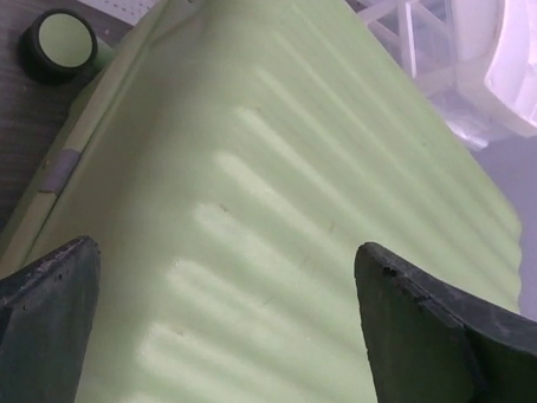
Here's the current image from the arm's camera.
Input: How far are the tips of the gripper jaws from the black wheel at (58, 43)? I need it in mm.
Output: Around 332 mm to the black wheel at (58, 43).
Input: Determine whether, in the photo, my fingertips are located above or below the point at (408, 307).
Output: The fingertips appear above the point at (408, 307) in the photo.
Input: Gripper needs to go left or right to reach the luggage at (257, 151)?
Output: The luggage at (257, 151)? right.
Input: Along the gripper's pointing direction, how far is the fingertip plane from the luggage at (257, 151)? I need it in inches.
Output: Something like 3.9 in.
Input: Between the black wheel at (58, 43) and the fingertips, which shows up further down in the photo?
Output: The fingertips are further down in the photo.
